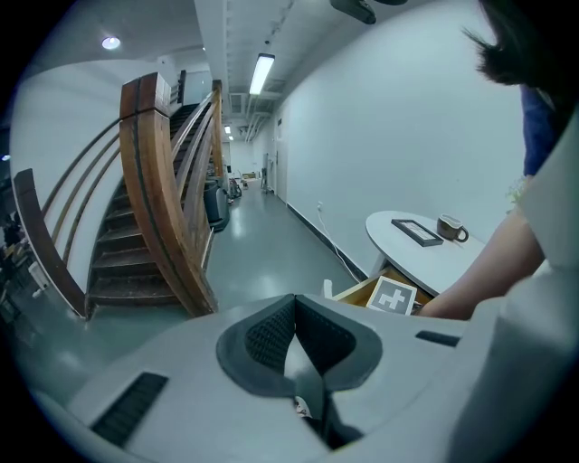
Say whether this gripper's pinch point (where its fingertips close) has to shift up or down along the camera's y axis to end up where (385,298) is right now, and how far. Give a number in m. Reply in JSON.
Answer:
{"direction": "down", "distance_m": 0.052}

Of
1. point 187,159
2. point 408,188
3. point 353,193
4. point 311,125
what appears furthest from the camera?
point 311,125

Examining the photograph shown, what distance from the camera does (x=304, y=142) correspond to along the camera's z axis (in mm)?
1745

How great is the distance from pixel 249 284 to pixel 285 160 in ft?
7.80

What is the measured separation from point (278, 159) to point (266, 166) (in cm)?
71.2

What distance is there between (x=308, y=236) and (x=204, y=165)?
1633 mm

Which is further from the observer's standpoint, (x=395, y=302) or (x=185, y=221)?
(x=185, y=221)

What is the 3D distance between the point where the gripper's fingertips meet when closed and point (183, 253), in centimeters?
63.0

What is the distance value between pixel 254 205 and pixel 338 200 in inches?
79.92

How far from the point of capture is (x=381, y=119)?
2.247ft

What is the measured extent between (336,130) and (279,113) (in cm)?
227.1

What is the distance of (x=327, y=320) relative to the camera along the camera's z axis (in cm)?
7.0

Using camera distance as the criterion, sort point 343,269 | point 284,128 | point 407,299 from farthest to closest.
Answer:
point 284,128 > point 343,269 > point 407,299

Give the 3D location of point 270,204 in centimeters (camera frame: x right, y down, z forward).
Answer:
(-45.2, -54.2, 294.3)

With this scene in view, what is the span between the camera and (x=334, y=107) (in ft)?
3.46

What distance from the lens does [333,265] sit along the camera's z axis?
1.33 m

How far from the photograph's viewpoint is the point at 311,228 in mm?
1919

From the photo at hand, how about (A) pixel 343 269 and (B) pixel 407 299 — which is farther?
(A) pixel 343 269

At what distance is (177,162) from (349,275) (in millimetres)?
2420

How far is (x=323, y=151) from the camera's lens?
54.54 inches

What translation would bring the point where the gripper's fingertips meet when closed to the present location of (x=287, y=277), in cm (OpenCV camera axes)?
(-4.7, 37.4, 107.2)

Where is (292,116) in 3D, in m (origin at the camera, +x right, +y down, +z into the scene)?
(0.018, -1.931, 1.933)

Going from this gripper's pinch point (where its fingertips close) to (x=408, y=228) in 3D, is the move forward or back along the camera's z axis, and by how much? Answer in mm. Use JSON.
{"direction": "forward", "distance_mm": 252}

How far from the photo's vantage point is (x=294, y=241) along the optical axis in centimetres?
168.5

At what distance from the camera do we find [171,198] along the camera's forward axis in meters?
0.44

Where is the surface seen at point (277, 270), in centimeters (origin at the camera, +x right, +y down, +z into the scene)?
(-13.4, 38.7, 124.2)

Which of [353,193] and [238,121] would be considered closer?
[353,193]
